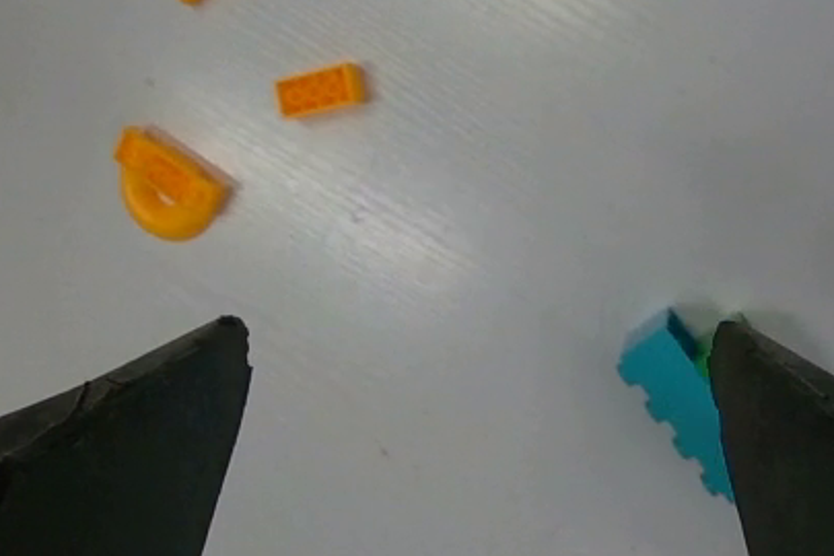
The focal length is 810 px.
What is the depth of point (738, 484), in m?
0.132
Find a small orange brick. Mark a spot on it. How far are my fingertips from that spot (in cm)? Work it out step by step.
Where the fingertips would meet: pixel (475, 341), depth ≈ 14.9 cm
Small orange brick: pixel (330, 89), depth ≈ 31.0 cm
Forward = object depth − fingertip depth = 31.0 − 14.9 = 16.1 cm
Right of the fingertips ≈ -6.1 cm
Down from the fingertips ≈ -7.6 cm
Straight-line distance = √(forward² + right² + down²) = √(16.1² + (-6.1)² + (-7.6)²) = 18.8 cm
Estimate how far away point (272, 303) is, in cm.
33.9
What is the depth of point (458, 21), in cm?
30.4
